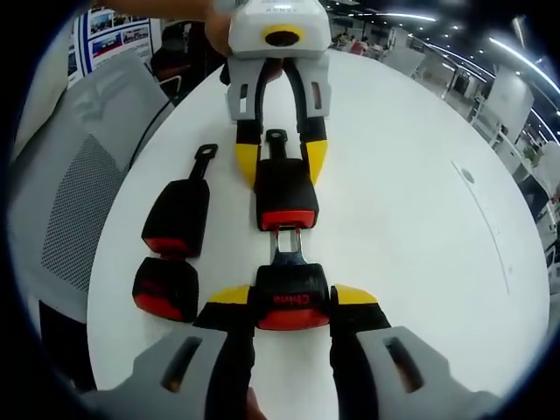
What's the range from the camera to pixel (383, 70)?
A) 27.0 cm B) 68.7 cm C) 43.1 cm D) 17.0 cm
B) 68.7 cm

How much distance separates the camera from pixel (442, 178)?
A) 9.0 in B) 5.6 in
A) 9.0 in

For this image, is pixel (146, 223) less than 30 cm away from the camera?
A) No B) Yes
B) Yes

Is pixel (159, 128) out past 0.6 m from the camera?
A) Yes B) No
B) No

